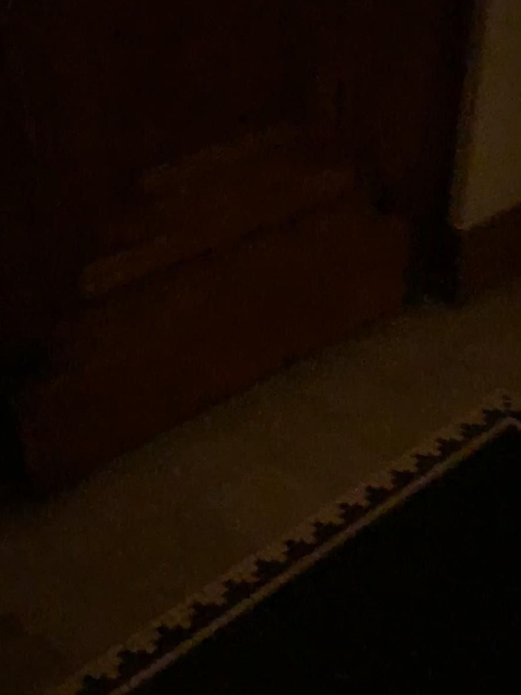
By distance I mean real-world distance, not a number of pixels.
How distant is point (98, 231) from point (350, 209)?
70cm

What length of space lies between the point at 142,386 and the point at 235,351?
26 cm

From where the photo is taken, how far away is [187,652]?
67.0 inches

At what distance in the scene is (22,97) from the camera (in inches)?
63.7

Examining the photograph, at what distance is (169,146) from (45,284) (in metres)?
0.36

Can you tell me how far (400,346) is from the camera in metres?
2.48

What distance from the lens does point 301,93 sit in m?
2.04

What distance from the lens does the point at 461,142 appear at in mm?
2420

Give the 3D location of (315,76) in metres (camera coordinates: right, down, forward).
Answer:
(0.12, -0.58, 2.04)

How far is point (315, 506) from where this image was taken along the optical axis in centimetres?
199

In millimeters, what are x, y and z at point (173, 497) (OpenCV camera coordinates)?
(-188, 325, 2029)

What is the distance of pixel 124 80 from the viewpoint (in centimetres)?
174

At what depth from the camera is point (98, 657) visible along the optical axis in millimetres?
1696

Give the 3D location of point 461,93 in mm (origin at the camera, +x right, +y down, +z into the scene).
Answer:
(504, -634, 2358)

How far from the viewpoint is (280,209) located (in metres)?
2.13
